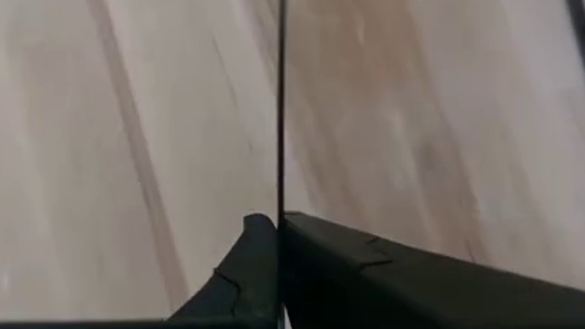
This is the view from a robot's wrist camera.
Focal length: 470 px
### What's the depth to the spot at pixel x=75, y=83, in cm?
16.2 cm

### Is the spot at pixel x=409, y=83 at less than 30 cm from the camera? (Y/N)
Y

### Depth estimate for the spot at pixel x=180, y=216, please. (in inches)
6.3 in

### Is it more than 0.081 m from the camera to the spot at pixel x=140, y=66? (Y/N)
Y

